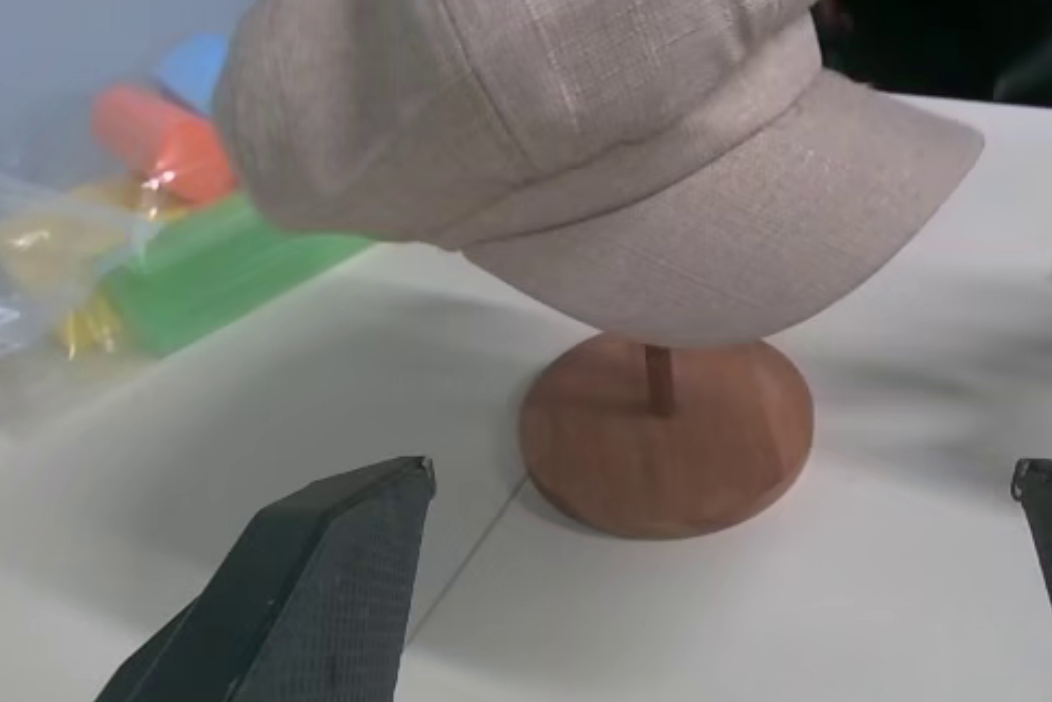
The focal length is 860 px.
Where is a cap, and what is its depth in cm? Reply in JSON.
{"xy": [581, 88], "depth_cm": 19.8}
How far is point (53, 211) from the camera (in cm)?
47.5
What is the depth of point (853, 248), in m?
0.242
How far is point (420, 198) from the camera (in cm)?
22.7
